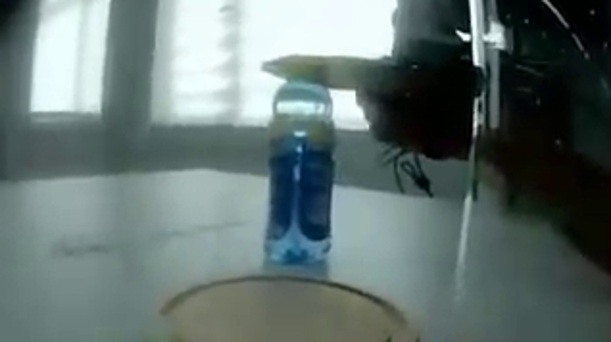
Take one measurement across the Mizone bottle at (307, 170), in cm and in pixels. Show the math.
Real span: about 6.3 cm
Opposite edges: (269, 169), (332, 172)
Span in the image = sqrt((332 - 269)^2 + (172 - 169)^2) = 63 px
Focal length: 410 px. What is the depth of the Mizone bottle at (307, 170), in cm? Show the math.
Distance = focal length * real span / span in the image = 410 * 6.3 / 63 = 41.0 cm
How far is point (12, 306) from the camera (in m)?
0.255
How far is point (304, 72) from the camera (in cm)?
38.5
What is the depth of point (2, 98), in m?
4.126
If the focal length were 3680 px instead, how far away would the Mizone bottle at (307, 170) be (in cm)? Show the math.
Distance = focal length * real span / span in the image = 3680 * 6.3 / 63 = 368.0 cm
